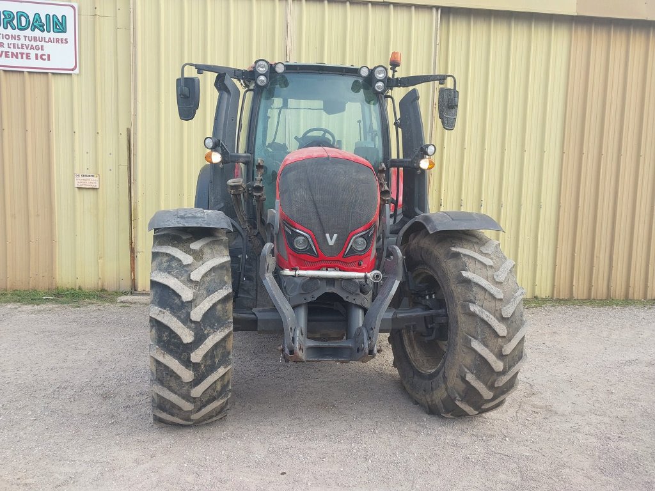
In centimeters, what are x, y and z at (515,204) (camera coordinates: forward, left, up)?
(816, -266, 58)

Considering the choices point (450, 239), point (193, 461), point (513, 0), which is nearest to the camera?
point (193, 461)

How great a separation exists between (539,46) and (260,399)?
639 centimetres

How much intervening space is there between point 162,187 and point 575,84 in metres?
5.87

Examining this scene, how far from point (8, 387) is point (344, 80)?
3.51 m

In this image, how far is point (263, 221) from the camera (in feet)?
13.7

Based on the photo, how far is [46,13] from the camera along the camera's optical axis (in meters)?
7.45

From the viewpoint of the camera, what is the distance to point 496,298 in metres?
3.58

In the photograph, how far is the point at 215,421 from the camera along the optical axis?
3.73 metres

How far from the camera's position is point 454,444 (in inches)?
139

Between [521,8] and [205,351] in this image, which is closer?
[205,351]

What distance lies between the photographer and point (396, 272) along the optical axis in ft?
12.0

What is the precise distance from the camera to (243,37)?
301 inches

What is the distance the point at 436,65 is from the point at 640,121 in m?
3.04

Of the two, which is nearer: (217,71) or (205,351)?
(205,351)

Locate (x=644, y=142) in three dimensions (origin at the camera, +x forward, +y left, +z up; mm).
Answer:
(8195, -4509, 1460)

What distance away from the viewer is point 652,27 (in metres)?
8.11

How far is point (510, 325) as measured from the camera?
359cm

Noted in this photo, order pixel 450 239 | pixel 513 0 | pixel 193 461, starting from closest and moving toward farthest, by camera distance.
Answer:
pixel 193 461 < pixel 450 239 < pixel 513 0

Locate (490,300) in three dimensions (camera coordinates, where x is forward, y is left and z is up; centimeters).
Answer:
(358, -102, -34)

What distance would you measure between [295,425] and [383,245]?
52.0 inches

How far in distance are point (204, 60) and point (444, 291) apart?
17.3ft

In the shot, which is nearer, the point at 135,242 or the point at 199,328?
the point at 199,328
